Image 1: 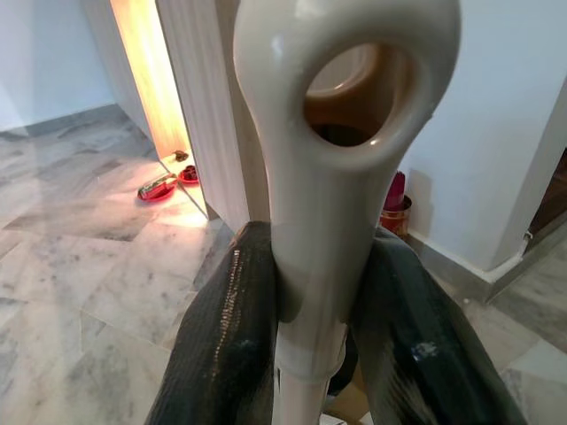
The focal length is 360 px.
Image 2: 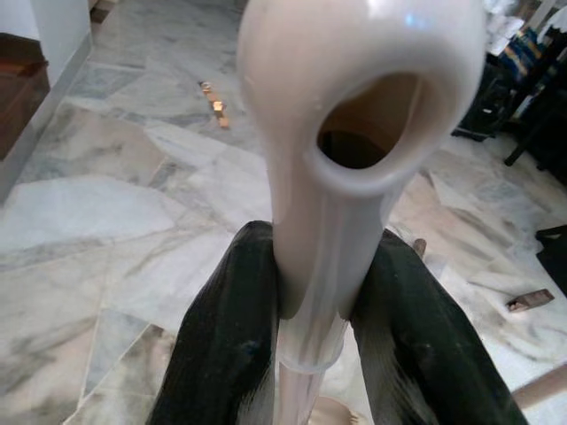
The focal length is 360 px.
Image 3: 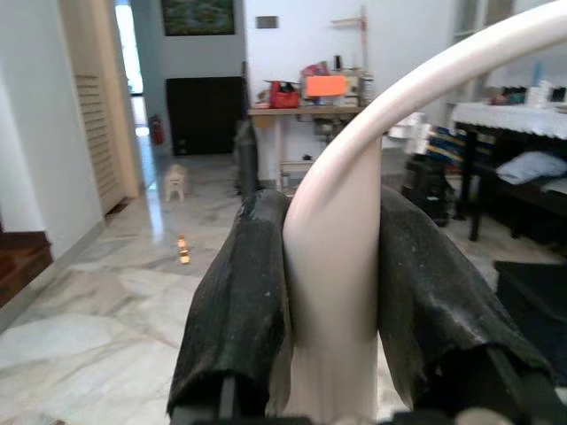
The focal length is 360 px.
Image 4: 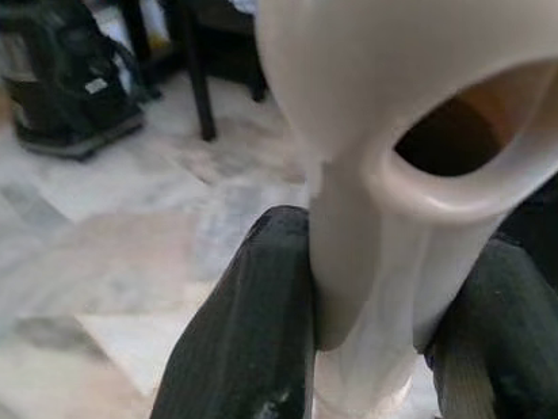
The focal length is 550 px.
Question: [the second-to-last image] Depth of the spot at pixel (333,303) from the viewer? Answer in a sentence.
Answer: The spot at pixel (333,303) sits 7.4 cm from the camera.

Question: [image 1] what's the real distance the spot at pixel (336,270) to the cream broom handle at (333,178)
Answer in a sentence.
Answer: The straight-line distance between the spot at pixel (336,270) and the cream broom handle at (333,178) is 2.2 cm.

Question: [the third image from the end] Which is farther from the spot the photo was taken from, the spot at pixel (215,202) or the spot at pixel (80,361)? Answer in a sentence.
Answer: Comparing the spot at pixel (215,202) with the spot at pixel (80,361), the object at greater depth is the spot at pixel (215,202).

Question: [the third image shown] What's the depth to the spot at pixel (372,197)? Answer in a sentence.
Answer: The range from the camera to the spot at pixel (372,197) is 6.4 cm.

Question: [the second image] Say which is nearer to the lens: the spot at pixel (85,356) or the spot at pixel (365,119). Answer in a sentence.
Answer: For the spot at pixel (85,356) versus the spot at pixel (365,119), closer to the camera is the spot at pixel (365,119).

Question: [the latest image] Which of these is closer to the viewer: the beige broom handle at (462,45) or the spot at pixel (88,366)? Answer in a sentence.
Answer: Looking at the beige broom handle at (462,45) and the spot at pixel (88,366), what sits nearer the lens is the beige broom handle at (462,45).

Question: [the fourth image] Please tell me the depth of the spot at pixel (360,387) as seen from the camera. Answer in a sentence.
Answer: The z-distance from the camera to the spot at pixel (360,387) is 10.0 cm.

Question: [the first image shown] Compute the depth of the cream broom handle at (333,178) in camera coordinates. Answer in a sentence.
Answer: The scene depth at the cream broom handle at (333,178) is 6.0 cm.

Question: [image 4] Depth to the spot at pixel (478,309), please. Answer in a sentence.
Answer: From the lens, the spot at pixel (478,309) is about 6.6 cm away.

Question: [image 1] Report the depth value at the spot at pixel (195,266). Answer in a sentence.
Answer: From the lens, the spot at pixel (195,266) is about 119.9 cm away.

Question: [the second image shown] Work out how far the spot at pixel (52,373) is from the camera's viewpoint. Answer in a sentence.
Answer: The spot at pixel (52,373) has a depth from the camera of 72.5 cm.

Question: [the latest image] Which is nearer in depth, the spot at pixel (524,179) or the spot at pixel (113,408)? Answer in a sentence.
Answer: Looking at the spot at pixel (524,179) and the spot at pixel (113,408), what sits nearer the lens is the spot at pixel (524,179).

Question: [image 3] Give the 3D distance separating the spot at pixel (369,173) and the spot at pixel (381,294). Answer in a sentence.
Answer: The distance from the spot at pixel (369,173) to the spot at pixel (381,294) is 2.5 cm.

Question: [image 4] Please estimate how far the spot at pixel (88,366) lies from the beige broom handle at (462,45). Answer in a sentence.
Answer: The distance of the spot at pixel (88,366) from the beige broom handle at (462,45) is about 106.6 cm.

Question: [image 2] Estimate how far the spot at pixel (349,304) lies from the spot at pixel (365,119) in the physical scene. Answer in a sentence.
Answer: From the spot at pixel (365,119) to the spot at pixel (349,304) it is 4.1 cm.

